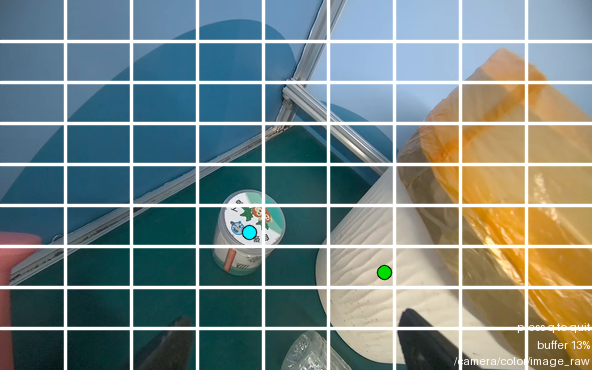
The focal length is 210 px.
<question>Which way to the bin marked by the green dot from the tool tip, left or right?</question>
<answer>right</answer>
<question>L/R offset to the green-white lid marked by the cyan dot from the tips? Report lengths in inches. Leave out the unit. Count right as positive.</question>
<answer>-1.9</answer>
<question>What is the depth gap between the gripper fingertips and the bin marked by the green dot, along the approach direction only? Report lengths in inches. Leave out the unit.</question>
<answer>3.7</answer>
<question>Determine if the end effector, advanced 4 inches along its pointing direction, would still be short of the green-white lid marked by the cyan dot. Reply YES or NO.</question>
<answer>YES.</answer>
